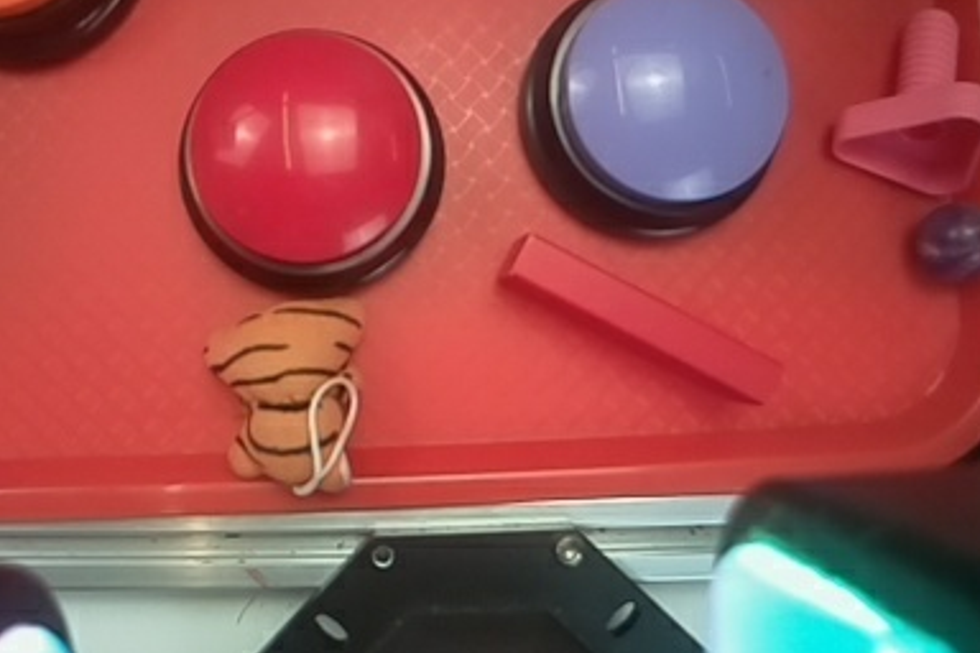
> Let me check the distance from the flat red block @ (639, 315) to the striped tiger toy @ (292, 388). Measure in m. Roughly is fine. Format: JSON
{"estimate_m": 0.11}
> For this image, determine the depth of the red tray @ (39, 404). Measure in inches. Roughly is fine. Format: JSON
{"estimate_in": 11}
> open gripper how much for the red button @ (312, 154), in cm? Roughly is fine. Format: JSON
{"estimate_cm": 8}
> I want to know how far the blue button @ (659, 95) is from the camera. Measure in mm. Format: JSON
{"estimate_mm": 259}
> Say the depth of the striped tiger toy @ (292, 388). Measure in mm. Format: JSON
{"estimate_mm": 253}
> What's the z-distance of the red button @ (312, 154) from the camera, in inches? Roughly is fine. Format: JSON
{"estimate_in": 10}
